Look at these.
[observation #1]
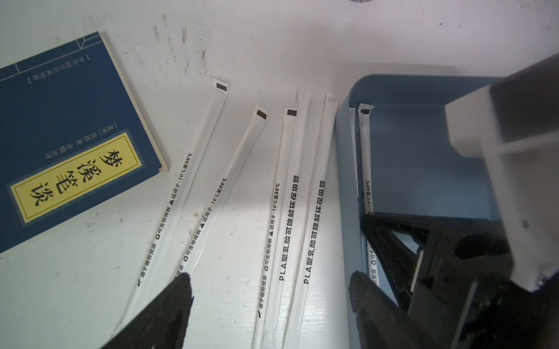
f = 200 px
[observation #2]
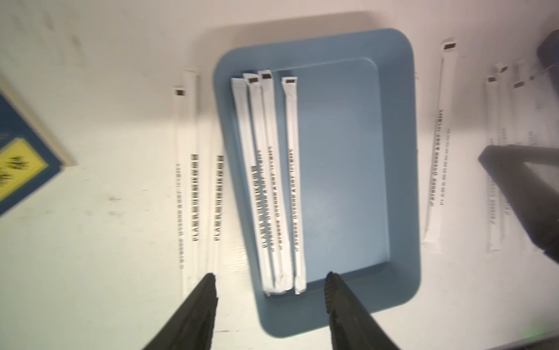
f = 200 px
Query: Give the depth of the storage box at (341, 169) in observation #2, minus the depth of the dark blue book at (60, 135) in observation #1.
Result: 70 mm
